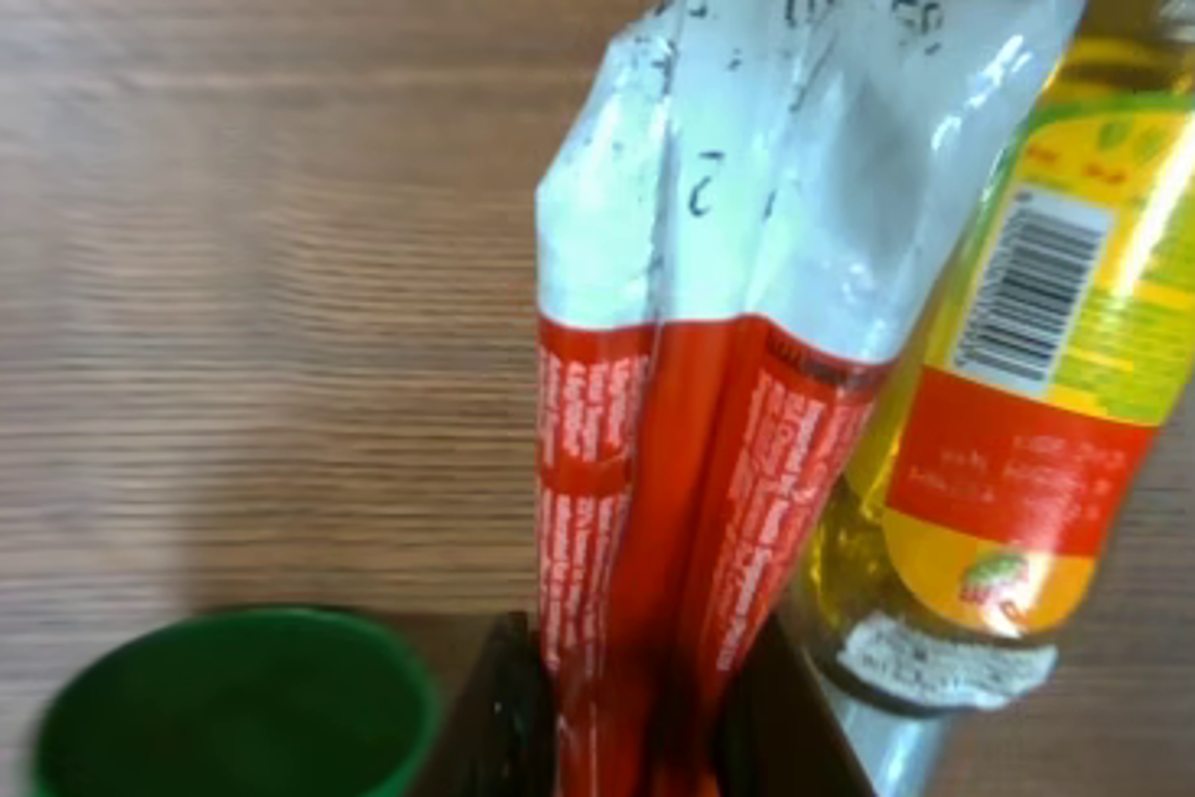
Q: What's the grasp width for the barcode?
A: 1.6 cm
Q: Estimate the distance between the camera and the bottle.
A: 17.5 cm
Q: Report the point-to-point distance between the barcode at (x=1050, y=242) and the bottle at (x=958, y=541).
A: 5.2 cm
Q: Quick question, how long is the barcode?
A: 3.0 cm
